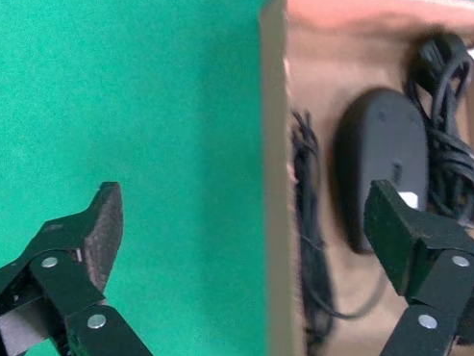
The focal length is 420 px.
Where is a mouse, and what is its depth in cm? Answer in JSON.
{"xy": [382, 159], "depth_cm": 26.6}
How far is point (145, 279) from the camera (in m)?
0.240
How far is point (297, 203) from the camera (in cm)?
26.5
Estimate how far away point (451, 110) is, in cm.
28.9
